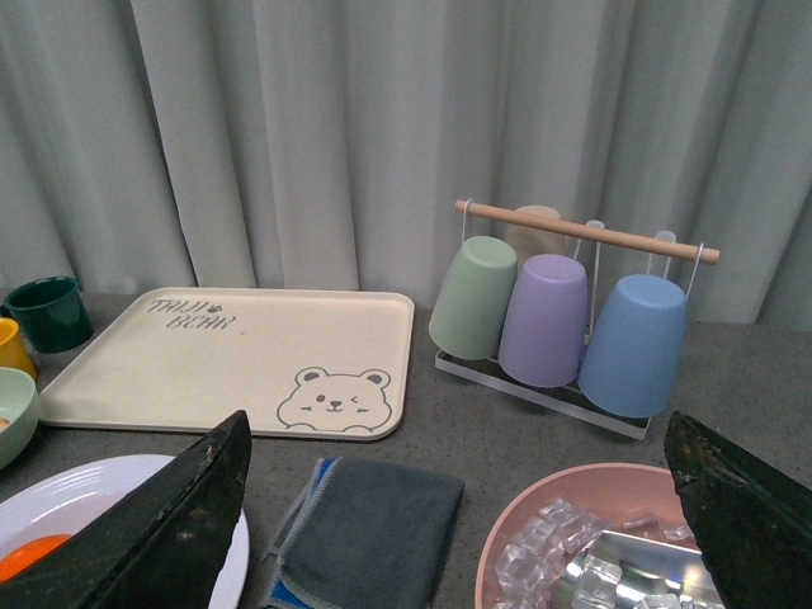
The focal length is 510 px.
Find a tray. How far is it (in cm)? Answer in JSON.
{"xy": [314, 362], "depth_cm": 58.9}
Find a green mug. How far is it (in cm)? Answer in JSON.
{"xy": [46, 307], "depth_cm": 58.8}
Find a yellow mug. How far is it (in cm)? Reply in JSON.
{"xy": [13, 349], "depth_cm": 53.5}
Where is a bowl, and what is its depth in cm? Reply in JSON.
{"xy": [18, 387], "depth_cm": 49.1}
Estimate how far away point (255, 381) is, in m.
0.561
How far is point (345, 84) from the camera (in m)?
0.570
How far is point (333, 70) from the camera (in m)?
0.549
